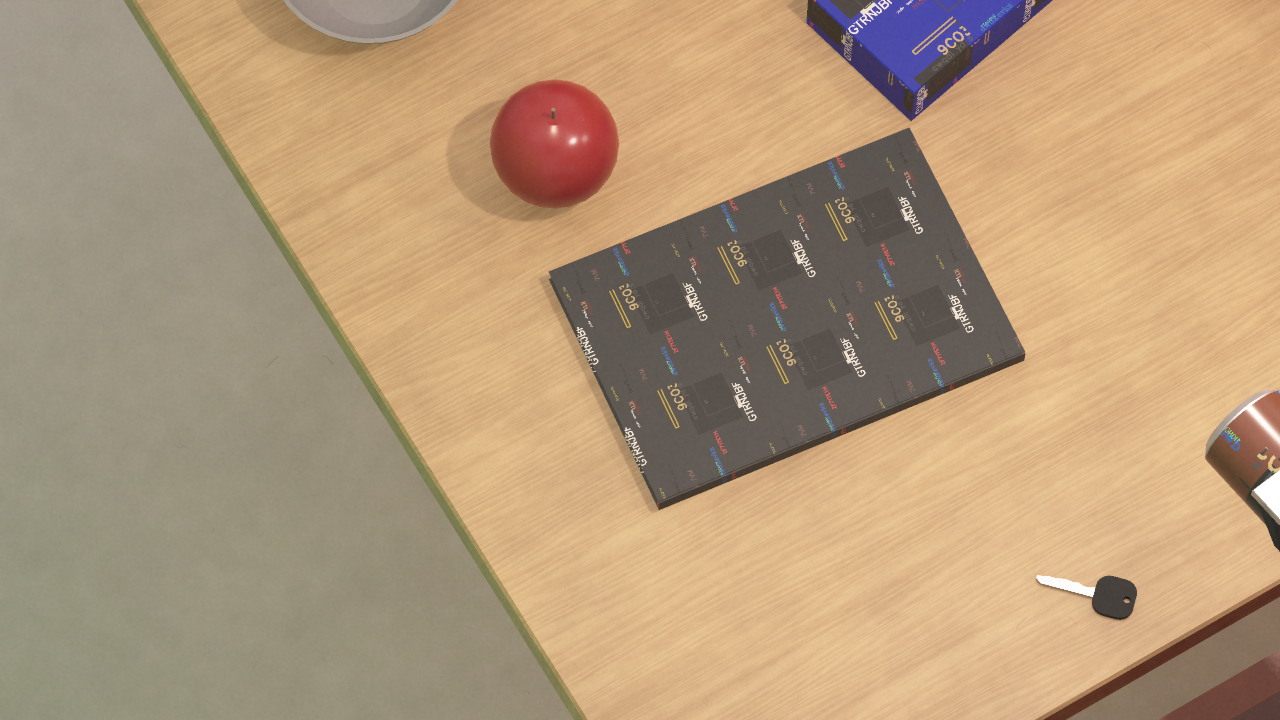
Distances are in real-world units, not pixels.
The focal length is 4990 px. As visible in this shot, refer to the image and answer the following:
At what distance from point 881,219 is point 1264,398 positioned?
0.444 metres

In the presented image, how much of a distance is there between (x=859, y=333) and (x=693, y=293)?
0.329ft

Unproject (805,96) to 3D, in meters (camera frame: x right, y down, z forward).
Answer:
(0.099, -0.158, 2.991)

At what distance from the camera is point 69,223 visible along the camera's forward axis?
3650mm

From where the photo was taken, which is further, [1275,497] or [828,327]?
[828,327]

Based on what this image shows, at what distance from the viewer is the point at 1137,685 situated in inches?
138.05

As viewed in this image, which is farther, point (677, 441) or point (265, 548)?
point (265, 548)

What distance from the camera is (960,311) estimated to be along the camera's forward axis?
9.586 feet

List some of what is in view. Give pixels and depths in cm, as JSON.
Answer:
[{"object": "book", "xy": [785, 317], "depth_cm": 292.0}]

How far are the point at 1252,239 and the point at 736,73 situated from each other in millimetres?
324

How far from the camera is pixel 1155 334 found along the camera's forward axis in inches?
115.31

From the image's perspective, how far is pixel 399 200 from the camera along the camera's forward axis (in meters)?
2.963

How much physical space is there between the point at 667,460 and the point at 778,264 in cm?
14.1

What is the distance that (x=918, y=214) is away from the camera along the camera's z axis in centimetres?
294.7

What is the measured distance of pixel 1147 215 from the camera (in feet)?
9.711

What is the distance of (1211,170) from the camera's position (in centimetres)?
297.2

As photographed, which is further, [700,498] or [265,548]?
[265,548]

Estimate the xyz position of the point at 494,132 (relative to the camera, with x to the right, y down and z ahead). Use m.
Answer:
(-0.085, -0.133, 2.926)
